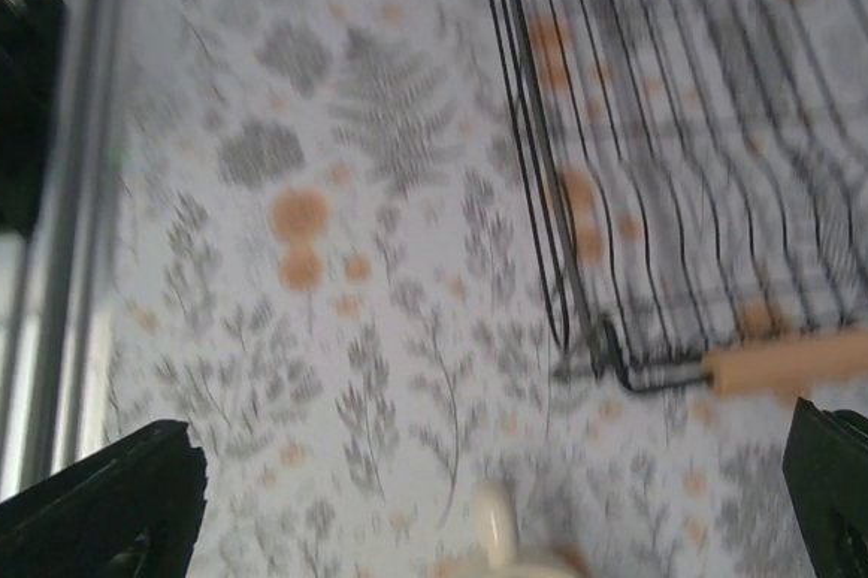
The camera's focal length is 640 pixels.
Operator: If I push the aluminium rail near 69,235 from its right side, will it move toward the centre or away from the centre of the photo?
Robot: Away from the centre.
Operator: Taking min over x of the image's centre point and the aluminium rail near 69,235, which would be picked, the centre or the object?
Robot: The object.
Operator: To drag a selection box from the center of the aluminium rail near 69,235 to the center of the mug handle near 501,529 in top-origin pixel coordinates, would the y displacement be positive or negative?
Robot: Positive.
